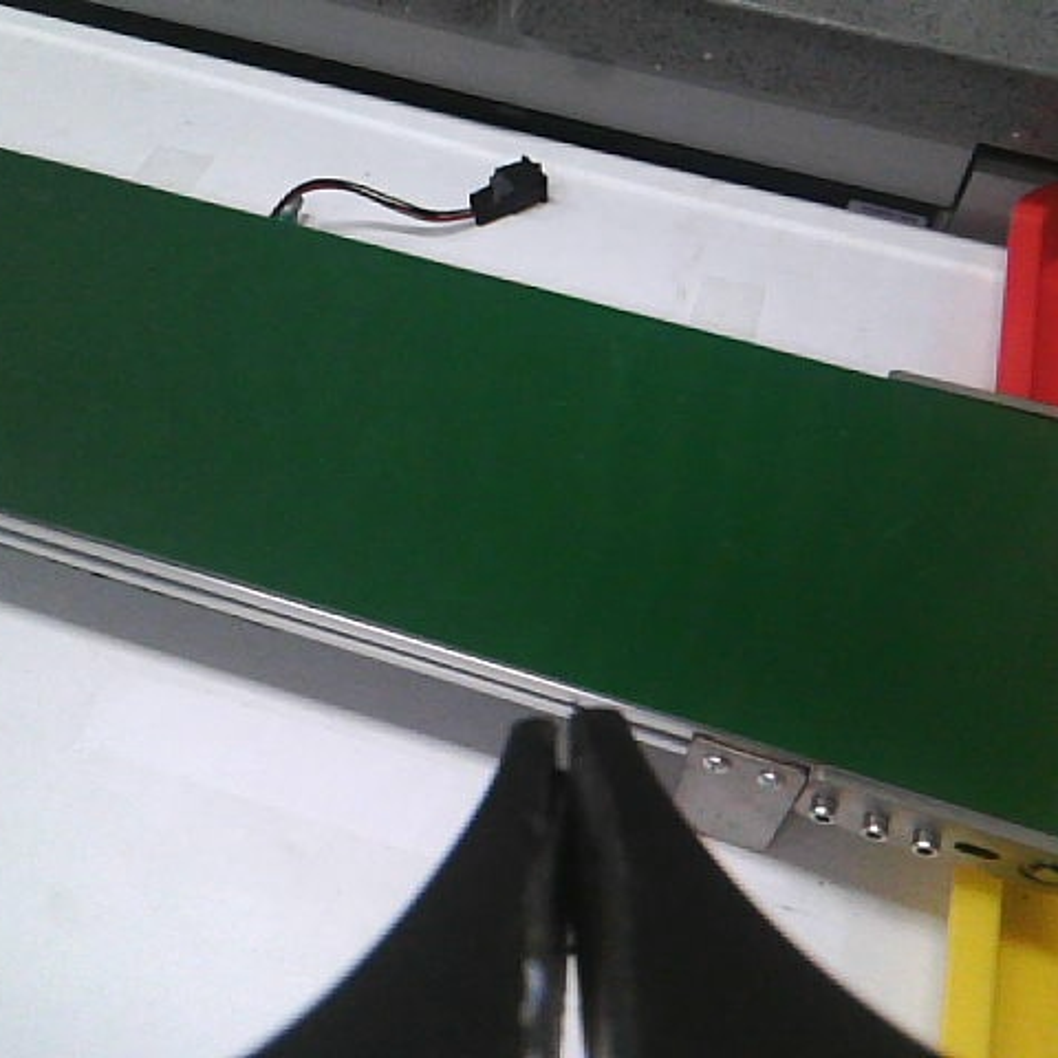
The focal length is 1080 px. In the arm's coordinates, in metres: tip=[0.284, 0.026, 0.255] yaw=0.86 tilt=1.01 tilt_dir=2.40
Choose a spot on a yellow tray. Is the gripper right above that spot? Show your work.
Yellow tray: at (1048, 970)
Where the gripper would land: below the image
Gap right in the image ≈ 0.156 m
Gap up in the image ≈ 0.044 m
Image right, in the arm's axes = (cos(yaw), sin(yaw)) = (cos(0.86), sin(0.86)) = (0.652, 0.758)
Image up, in the arm's axes = (-sin(yaw), cos(yaw)) = (-0.758, 0.652)
Move = gap right * image right + gap up * image up = 0.156 * (0.652, 0.758) + 0.044 * (-0.758, 0.652) = (0.068, 0.147) m
Goal = tip + move = (0.284, 0.026) + (0.068, 0.147) = (0.352, 0.173) m
Length of the move = sqrt(0.068^2 + 0.147^2) = 0.162 m
Lined up (within 0.02 m)? 0.162 >= 0.02, so no
